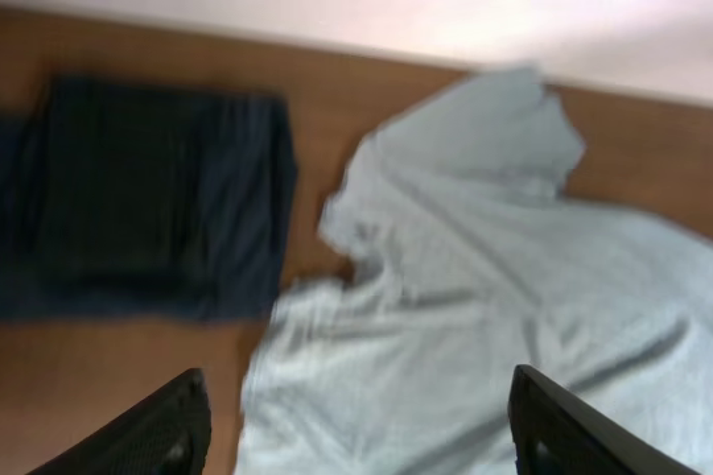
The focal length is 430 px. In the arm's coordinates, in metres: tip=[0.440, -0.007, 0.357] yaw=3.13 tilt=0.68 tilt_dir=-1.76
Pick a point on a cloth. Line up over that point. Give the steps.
Cloth: at (512, 275)
Going straight down, the gripper lands at: (312, 343)
Error right in the image ≈ 0.225 m
Error up in the image ≈ 0.077 m
Image right, in the arm's axes = (cos(yaw), sin(yaw)) = (cos(3.13), sin(3.13)) = (-1.000, 0.012)
Image up, in the arm's axes = (-sin(yaw), cos(yaw)) = (-0.012, -1.000)
Move = error right × image right + error up × image up = 0.225 × (-1.000, 0.012) + 0.077 × (-0.012, -1.000) = (-0.226, -0.074) m
New position = tip + move = (0.440, -0.007) + (-0.226, -0.074) = (0.214, -0.081) m
Length of the move = √((-0.226)² + (-0.074)²) = 0.238 m
Lined up already (within 0.02 m)? 0.238 ≥ 0.02, so no
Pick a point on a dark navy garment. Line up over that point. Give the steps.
Dark navy garment: at (137, 182)
Going straight down, the gripper lands at: (312, 343)
Error right in the image ≈ -0.172 m
Error up in the image ≈ 0.150 m
Image right, in the arm's axes = (cos(yaw), sin(yaw)) = (cos(3.13), sin(3.13)) = (-1.000, 0.012)
Image up, in the arm's axes = (-sin(yaw), cos(yaw)) = (-0.012, -1.000)
Move = error right × image right + error up × image up = -0.172 × (-1.000, 0.012) + 0.150 × (-0.012, -1.000) = (0.170, -0.152) m
New position = tip + move = (0.440, -0.007) + (0.170, -0.152) = (0.610, -0.159) m
Length of the move = √(0.170² + (-0.152)²) = 0.228 m
Lined up already (within 0.02 m)? 0.228 ≥ 0.02, so no
